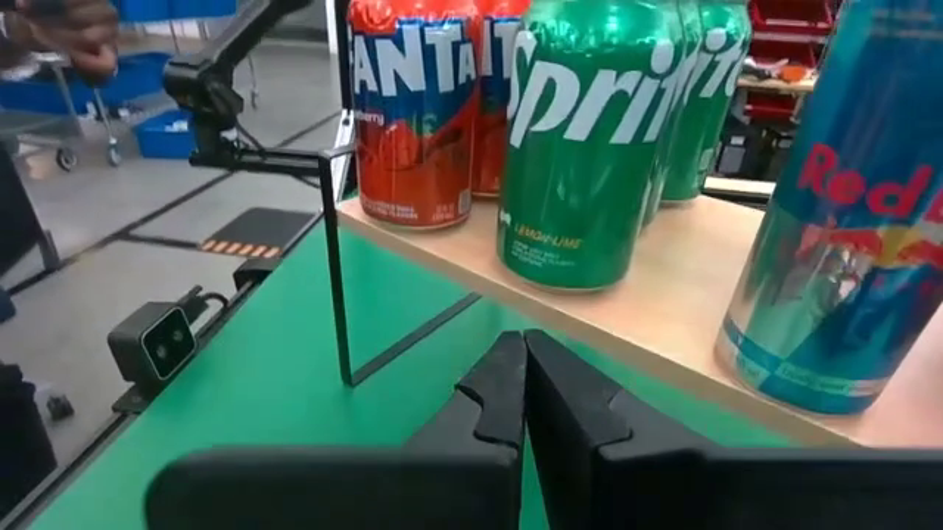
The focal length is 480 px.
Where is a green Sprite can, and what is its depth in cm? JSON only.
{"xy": [597, 46], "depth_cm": 16.4}
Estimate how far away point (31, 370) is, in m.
1.49
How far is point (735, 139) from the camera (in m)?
2.59
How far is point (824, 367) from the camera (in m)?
0.15
